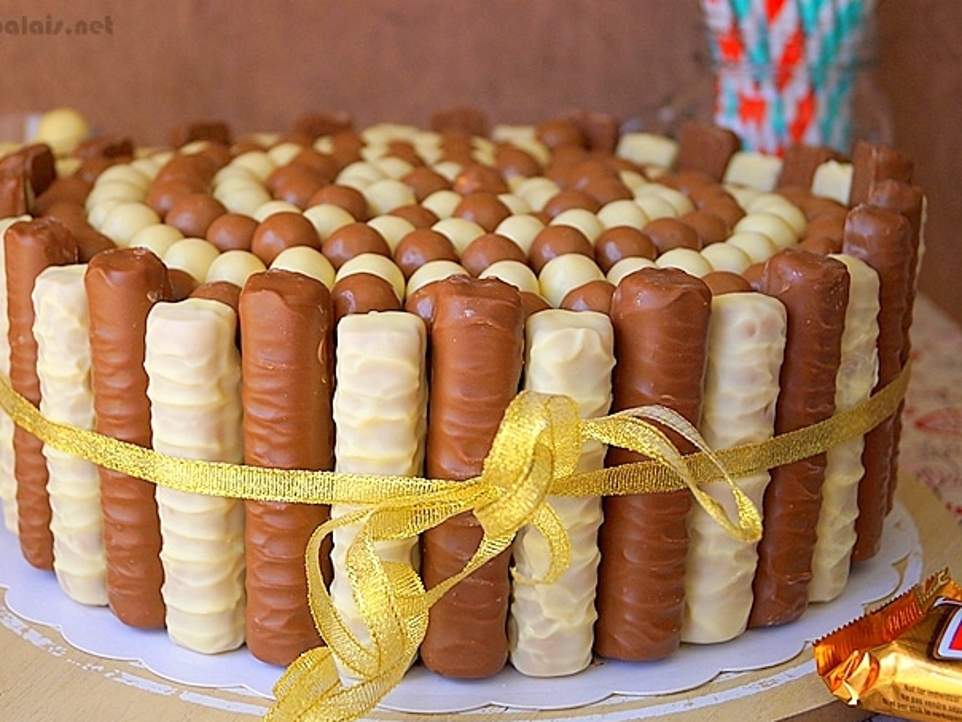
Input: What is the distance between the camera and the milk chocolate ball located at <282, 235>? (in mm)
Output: Approx. 619 mm
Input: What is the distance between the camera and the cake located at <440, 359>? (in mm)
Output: Approx. 553 mm
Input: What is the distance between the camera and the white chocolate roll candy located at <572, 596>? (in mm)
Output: Approx. 574 mm
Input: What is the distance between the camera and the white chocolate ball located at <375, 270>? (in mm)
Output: Approx. 597 mm
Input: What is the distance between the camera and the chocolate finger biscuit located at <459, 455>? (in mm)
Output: Approx. 556 mm
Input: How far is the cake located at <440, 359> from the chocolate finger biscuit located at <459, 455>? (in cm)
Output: Approx. 2.4 cm
